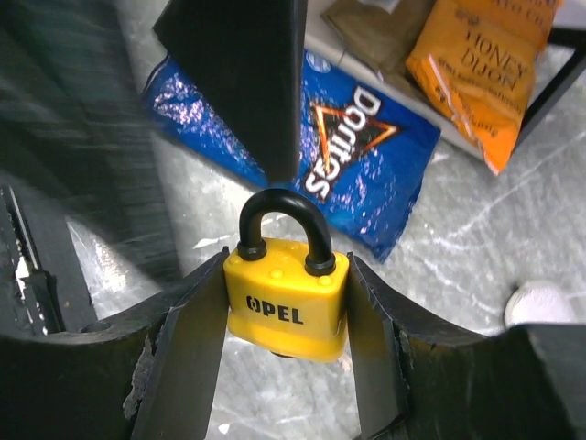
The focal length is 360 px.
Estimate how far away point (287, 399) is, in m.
0.357
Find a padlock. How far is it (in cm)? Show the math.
Location: (284, 283)
Edges: (224, 273), (346, 276)
Apparent span = sqrt((346 - 224)^2 + (276 - 273)^2) = 122 px
Real span: about 4.3 cm
Distance = focal length * real span / apparent span = 360 * 4.3 / 122 = 12.7 cm
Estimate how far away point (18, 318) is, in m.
0.319
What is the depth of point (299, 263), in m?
0.127
